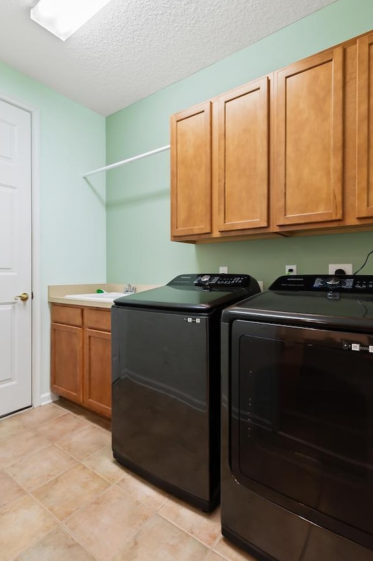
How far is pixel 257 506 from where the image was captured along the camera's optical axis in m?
1.17

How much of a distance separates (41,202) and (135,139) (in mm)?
1043

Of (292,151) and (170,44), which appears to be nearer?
(292,151)

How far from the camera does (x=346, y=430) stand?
985mm

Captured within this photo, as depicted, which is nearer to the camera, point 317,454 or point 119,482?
point 317,454

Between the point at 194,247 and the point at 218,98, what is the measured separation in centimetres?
104

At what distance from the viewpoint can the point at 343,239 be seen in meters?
1.80

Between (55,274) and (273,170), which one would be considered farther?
(55,274)

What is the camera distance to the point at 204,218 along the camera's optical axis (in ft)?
6.43

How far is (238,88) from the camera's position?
181 centimetres

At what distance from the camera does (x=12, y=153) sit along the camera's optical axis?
2.34 metres

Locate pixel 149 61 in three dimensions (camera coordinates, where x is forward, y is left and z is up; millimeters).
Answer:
(2269, 288, 1664)

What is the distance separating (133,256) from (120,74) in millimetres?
1511

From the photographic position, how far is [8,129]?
2315mm

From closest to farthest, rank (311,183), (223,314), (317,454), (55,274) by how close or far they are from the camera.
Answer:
(317,454) < (223,314) < (311,183) < (55,274)

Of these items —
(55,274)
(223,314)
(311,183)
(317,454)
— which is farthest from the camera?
(55,274)

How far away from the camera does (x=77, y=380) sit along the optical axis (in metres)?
2.35

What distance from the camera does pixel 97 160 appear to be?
3020 millimetres

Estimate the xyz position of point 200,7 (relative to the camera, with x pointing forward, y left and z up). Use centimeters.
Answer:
(182, -8, 165)

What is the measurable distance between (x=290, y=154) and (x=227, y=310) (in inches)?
37.8

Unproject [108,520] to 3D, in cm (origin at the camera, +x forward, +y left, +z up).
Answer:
(138, 36, -112)

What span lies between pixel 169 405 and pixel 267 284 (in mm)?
1053

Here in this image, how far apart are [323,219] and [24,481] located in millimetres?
2133
